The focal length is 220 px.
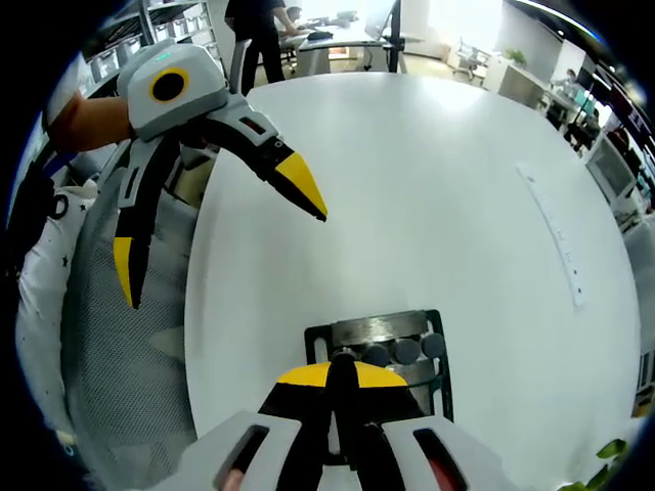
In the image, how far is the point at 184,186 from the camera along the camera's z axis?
4.098 feet

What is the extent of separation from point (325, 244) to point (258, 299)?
9.8cm

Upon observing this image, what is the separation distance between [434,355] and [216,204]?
33.2cm

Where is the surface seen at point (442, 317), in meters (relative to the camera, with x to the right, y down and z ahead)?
(0.112, 0.062, 0.208)

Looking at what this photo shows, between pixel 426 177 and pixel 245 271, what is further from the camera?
pixel 426 177

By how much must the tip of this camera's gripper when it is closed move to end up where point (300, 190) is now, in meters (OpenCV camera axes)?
(-0.029, -0.109, 0.017)

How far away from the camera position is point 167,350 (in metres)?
0.203

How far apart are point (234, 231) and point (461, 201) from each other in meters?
0.314

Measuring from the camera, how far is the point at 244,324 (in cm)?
21.5

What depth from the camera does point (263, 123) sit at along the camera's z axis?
0.134 metres

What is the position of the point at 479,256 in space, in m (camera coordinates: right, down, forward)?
(0.178, -0.004, 0.232)

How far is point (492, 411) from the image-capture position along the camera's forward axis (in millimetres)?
155

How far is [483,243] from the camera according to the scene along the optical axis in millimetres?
238

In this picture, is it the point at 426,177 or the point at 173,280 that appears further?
the point at 426,177

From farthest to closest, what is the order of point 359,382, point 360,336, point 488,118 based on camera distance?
point 488,118 → point 360,336 → point 359,382

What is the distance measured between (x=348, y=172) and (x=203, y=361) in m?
0.312

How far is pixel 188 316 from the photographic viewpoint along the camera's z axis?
8.66 inches

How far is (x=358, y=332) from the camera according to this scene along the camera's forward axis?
0.165 meters

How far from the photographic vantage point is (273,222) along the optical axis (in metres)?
0.264

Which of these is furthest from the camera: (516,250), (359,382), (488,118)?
(488,118)

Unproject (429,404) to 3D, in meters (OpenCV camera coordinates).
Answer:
(0.084, 0.132, 0.154)

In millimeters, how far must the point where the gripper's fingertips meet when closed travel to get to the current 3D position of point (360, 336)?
40

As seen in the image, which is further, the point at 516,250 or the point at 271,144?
the point at 516,250

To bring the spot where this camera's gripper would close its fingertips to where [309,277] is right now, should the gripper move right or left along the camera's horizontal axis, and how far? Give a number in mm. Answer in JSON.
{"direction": "left", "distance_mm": 34}

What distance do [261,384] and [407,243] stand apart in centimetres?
22.4

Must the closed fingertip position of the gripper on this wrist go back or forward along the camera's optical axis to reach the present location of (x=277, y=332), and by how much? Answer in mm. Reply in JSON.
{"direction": "forward", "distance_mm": 86}

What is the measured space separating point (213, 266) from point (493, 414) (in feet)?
1.282
